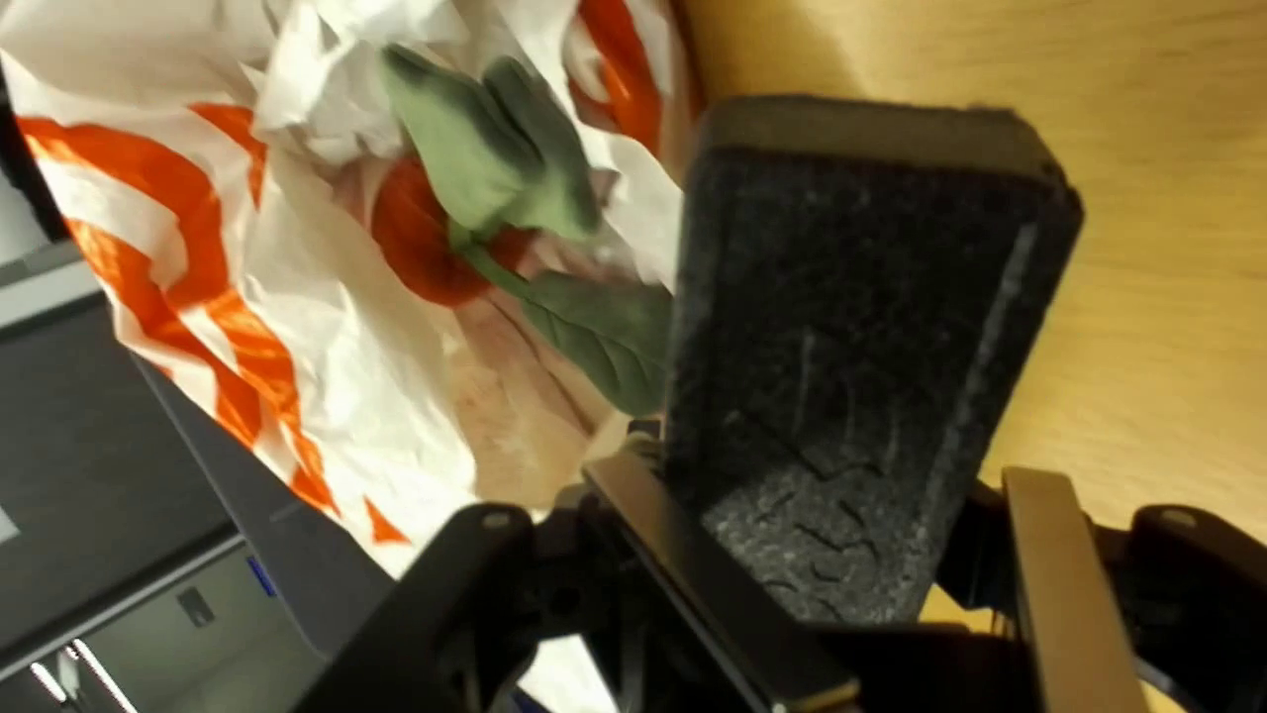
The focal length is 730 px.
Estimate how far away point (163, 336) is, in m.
0.301
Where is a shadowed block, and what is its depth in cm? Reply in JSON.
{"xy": [851, 348], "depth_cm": 10.5}
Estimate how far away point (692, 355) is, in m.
0.110
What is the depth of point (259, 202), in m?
0.282
